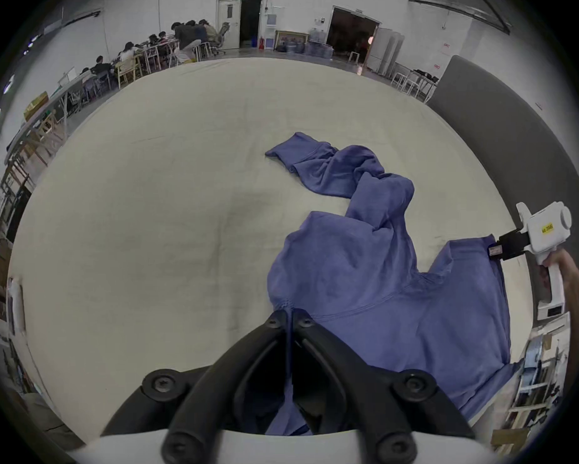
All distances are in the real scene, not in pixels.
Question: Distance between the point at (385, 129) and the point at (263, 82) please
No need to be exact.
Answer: That's roughly 36cm.

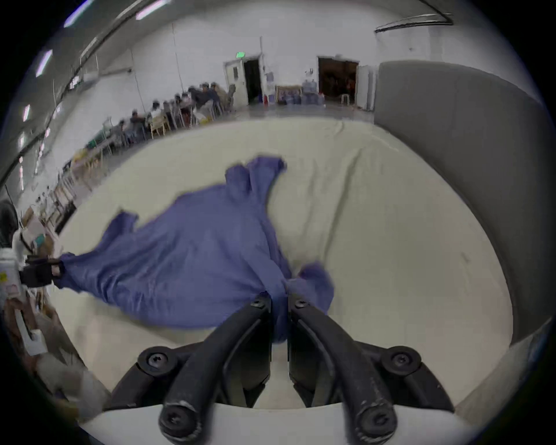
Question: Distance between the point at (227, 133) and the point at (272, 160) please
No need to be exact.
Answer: That's roughly 52cm.

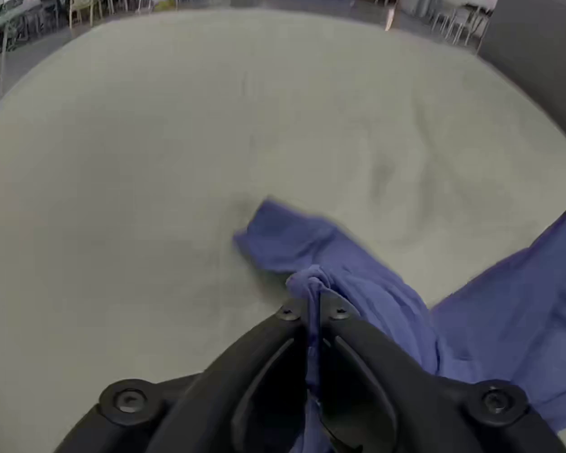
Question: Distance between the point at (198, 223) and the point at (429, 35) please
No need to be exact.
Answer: That's roughly 522cm.

